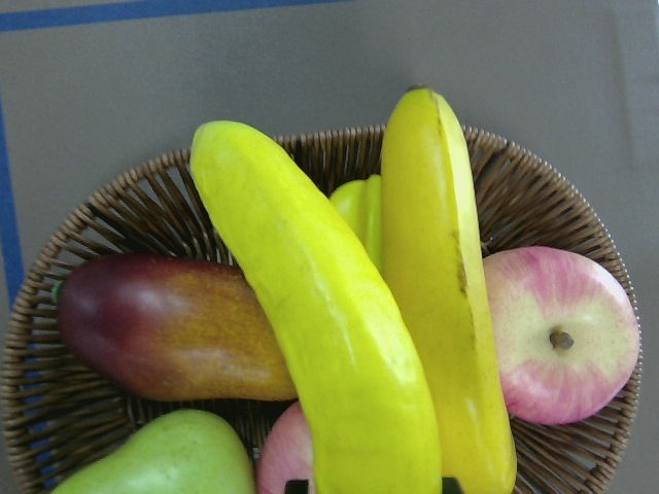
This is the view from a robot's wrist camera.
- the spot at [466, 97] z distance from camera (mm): 289
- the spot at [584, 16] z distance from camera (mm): 299
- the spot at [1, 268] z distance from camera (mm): 258
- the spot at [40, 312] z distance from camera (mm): 224
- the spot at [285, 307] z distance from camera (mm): 152
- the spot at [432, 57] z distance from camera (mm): 287
